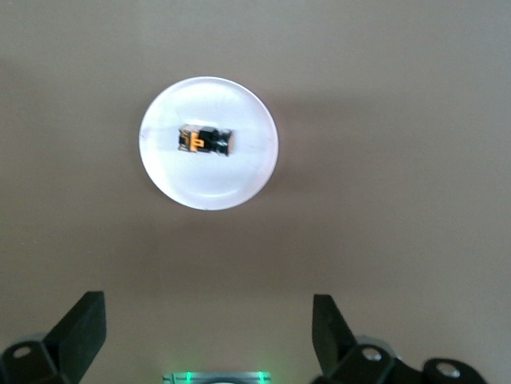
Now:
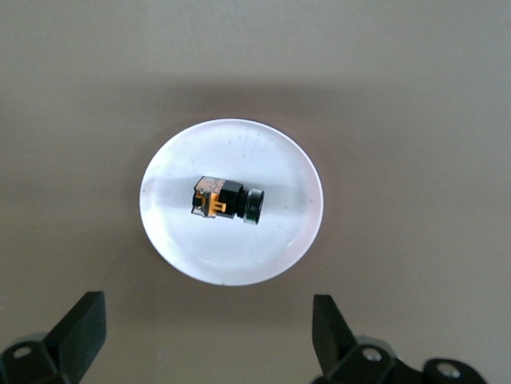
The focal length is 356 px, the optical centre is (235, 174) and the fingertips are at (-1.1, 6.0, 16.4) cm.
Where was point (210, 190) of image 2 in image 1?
[191, 130]
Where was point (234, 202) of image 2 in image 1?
[209, 138]
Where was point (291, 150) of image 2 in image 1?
[251, 100]
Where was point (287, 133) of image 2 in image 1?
[249, 88]
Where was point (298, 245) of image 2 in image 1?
[261, 174]
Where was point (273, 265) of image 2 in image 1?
[243, 191]
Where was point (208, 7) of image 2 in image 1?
out of view
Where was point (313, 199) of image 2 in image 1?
[271, 138]
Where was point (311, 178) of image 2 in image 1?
[268, 122]
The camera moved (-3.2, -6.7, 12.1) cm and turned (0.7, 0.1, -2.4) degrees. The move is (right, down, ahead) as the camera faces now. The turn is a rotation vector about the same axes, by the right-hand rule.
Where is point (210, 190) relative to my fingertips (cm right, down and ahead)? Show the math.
Same point in image 1: (191, 130)
Lens distortion: small
With the camera's turn undone = (191, 130) rotated by (-0.7, -0.1, 2.4) degrees = (192, 133)
Shift in y = 133 - 190 = -57 px
Pixels from centre = 133 - 174 = -41 px
Depth = (focal length * move down - pixels from centre * move ahead) / shift = (356 * (-6.7) - (-41) * 12.1) / (-57) = (-2385.2 - (-496.1)) / (-57) = -1889.1 / (-57) = 33.1 cm
Right of the camera = (x - centre x) * depth / focal length = (210 - 235) * 33.1 / 356 = -2.3 cm
Down from the camera = (y - centre y) * depth / focal length = (190 - 174) * 33.1 / 356 = 1.5 cm
From the fingertips = (right, down, depth) - fingertips = (-2.3, 1.5, 33.1) - (-1.1, 6.0, 16.4) = (-1.2, -4.5, 16.7) cm
Between the fingers? no
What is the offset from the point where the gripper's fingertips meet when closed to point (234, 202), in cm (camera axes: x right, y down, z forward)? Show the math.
Same point in image 1: (209, 138)
Lens distortion: small
With the camera's turn undone = (209, 138) rotated by (-0.7, -0.1, 2.4) degrees = (210, 141)
Shift in y = 141 - 202 = -61 px
Pixels from centre = 141 - 174 = -33 px
Depth = (focal length * move down - pixels from centre * move ahead) / shift = (356 * (-6.7) - (-33) * 12.1) / (-61) = (-2385.2 - (-399.3)) / (-61) = -1985.9 / (-61) = 32.6 cm
Right of the camera = (x - centre x) * depth / focal length = (234 - 235) * 32.6 / 356 = -0.1 cm
Down from the camera = (y - centre y) * depth / focal length = (202 - 174) * 32.6 / 356 = 2.6 cm
From the fingertips = (right, down, depth) - fingertips = (-0.1, 2.6, 32.6) - (-1.1, 6.0, 16.4) = (1.0, -3.4, 16.2) cm
Between the fingers? no
